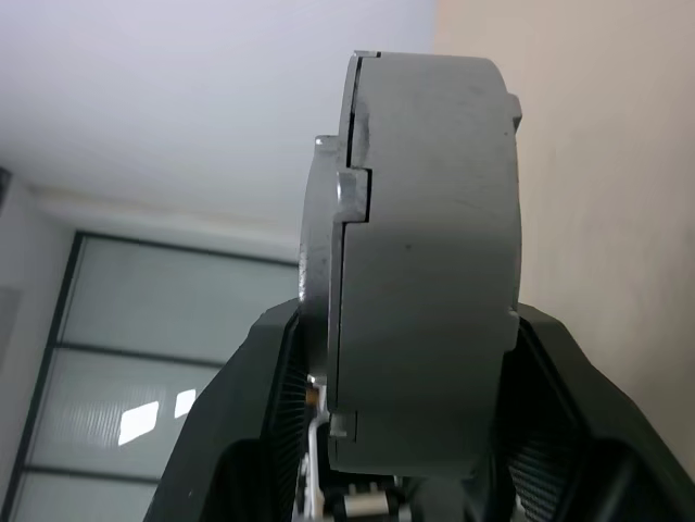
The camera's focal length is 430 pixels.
Operator: If I drew a straight line from the surface at (426, 465) to the surface at (507, 270), how long would it be, in inches?
Robot: About 1.4 inches.
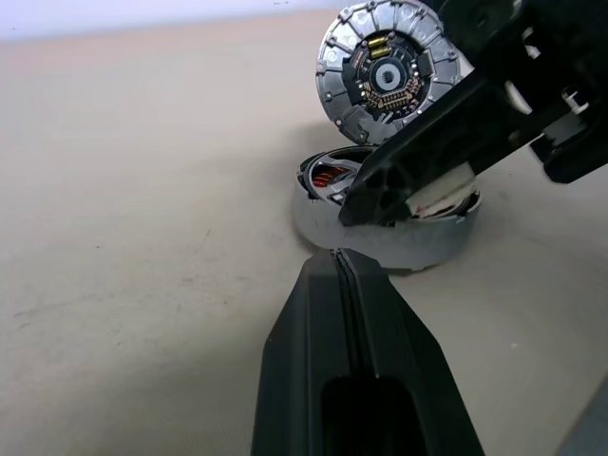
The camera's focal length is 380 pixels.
Operator: If I drew a straight line from the surface at (22, 379) to the surface at (389, 22), how long would it be, in inches?
Robot: About 8.3 inches.
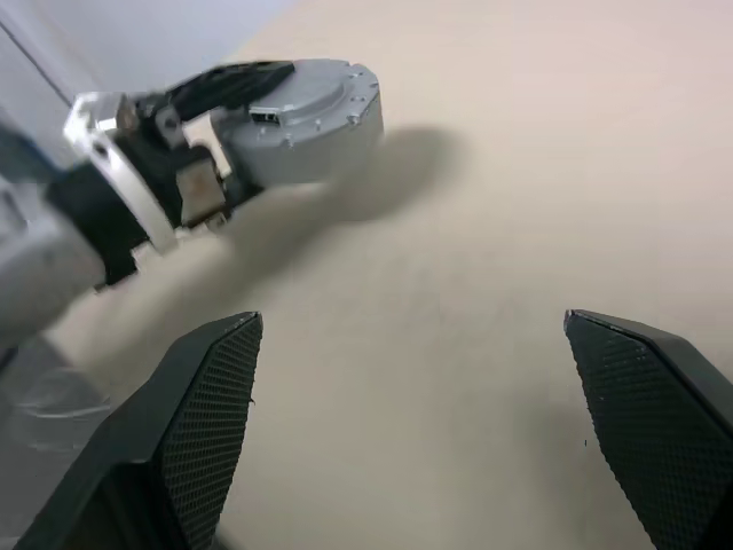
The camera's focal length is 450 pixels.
Operator: If I drew a straight line from the surface at (139, 191) to the surface at (648, 492), how long would it be, in inches?
Robot: About 7.8 inches.
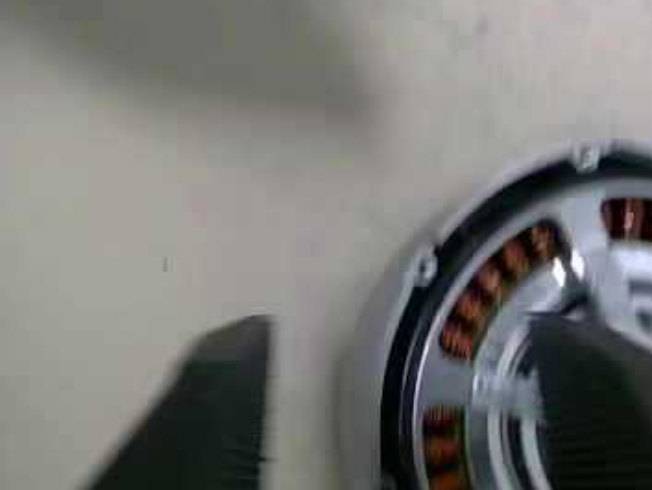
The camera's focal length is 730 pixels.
Operator: If I drew a straight line from the surface at (510, 254) to the surface at (575, 111), how long would it be, in inches?
Robot: About 1.9 inches.
